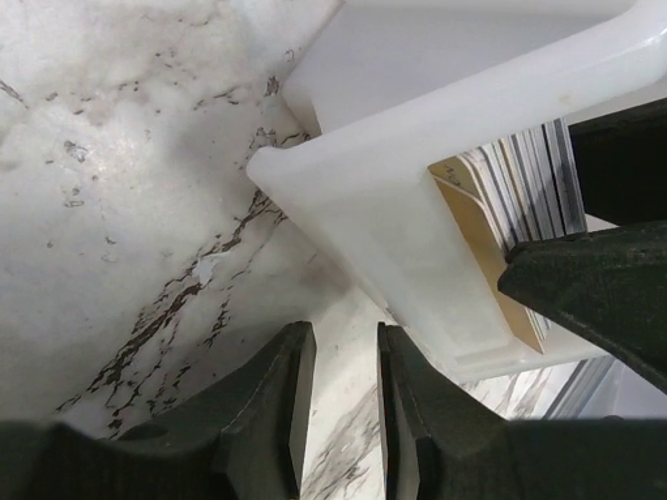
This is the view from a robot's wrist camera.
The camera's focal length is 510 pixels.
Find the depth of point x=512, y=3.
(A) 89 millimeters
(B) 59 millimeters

(A)

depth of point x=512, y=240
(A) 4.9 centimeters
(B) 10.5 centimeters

(B)

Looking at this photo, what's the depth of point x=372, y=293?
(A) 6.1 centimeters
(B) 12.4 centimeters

(B)

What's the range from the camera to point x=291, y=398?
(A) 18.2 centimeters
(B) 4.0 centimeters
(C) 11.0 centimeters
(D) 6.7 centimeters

(C)

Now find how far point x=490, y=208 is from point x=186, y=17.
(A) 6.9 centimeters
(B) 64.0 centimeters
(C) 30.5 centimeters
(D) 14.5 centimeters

(A)

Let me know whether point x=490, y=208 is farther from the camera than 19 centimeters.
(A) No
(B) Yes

(A)

